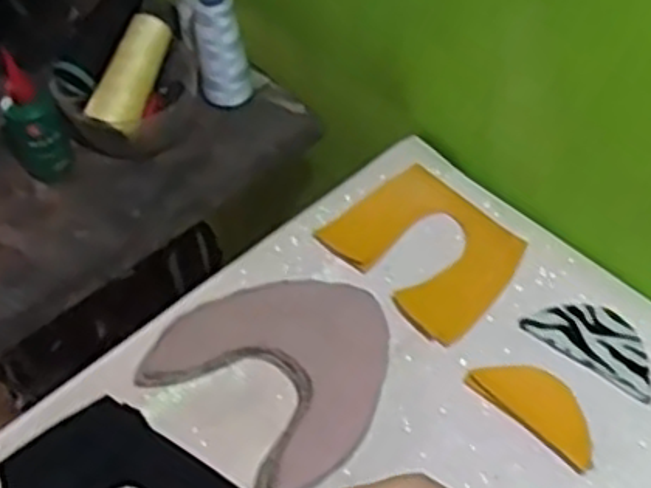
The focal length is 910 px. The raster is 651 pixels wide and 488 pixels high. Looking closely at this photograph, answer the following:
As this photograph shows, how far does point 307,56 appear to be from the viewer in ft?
3.141

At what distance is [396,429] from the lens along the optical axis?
656mm

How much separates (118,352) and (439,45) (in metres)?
0.359

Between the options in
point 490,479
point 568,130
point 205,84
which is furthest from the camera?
point 205,84

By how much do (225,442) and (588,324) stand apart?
294mm

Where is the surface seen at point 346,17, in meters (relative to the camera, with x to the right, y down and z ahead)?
(0.021, -0.205, 0.853)

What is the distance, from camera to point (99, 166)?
33.49 inches

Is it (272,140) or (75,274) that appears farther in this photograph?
(272,140)

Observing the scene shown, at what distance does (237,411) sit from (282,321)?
0.270 ft

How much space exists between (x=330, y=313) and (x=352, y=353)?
0.041 metres

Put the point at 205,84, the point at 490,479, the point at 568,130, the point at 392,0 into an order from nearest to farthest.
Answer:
the point at 490,479 → the point at 568,130 → the point at 392,0 → the point at 205,84

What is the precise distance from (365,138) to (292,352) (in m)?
0.315

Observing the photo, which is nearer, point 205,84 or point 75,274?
point 75,274

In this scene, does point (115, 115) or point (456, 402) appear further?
point (115, 115)

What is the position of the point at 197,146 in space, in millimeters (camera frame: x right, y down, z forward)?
(-112, -85, 839)

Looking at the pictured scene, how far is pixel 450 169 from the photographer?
807 millimetres

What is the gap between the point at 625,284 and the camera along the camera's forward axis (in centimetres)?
72.1

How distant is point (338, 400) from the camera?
67.7 centimetres

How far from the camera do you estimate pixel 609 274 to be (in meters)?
0.726

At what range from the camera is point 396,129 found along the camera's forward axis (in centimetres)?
89.3

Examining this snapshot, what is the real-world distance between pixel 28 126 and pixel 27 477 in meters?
0.300

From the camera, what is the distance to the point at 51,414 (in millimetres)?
666

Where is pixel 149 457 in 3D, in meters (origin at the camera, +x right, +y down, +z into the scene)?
(-0.122, 0.150, 0.646)
